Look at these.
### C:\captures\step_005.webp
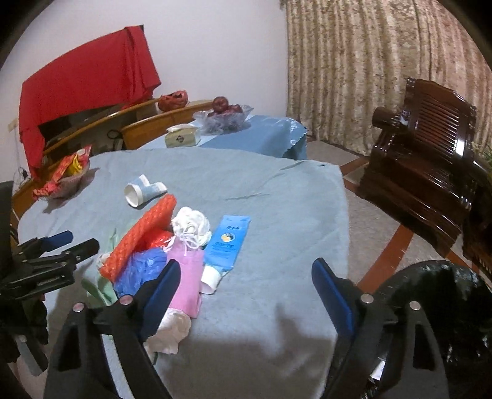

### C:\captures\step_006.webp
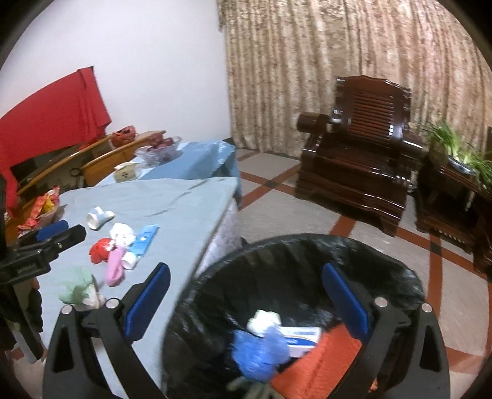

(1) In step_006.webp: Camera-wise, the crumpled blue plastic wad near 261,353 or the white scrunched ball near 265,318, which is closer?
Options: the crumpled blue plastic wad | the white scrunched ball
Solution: the crumpled blue plastic wad
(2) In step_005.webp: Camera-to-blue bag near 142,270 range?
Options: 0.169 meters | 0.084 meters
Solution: 0.169 meters
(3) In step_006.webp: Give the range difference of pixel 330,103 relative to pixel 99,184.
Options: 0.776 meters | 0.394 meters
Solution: 0.776 meters
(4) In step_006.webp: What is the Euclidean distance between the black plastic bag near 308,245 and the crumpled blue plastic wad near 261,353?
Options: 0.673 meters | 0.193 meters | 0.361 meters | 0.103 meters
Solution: 0.193 meters
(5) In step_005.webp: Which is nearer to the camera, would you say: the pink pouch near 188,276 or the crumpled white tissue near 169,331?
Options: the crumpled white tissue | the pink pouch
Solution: the crumpled white tissue
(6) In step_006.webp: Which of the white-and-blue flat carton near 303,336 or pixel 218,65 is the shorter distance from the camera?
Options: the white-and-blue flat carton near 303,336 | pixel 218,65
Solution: the white-and-blue flat carton near 303,336
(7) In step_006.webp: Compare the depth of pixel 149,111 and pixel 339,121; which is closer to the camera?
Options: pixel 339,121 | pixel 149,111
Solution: pixel 339,121
